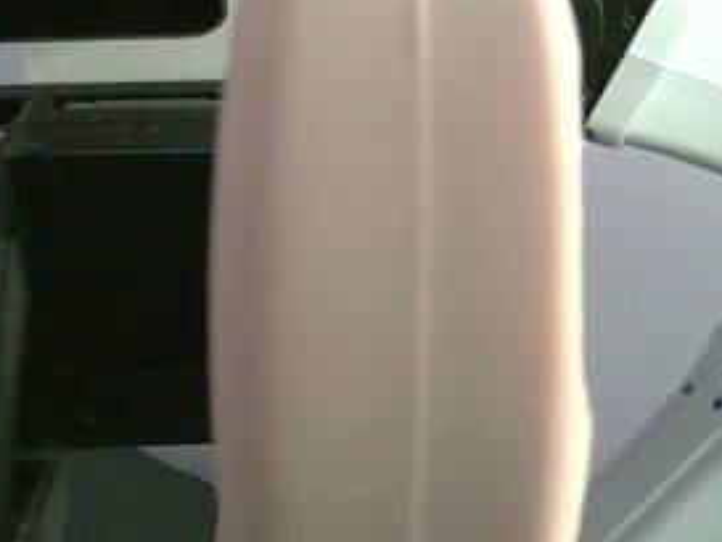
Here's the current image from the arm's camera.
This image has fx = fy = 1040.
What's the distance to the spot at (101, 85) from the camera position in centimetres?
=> 18.6 cm
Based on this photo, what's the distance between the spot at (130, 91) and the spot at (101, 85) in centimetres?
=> 0.6 cm
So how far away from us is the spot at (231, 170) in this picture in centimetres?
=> 5.3 cm
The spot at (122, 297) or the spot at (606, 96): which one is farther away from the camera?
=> the spot at (606, 96)
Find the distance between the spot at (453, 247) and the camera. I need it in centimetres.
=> 4.9 cm
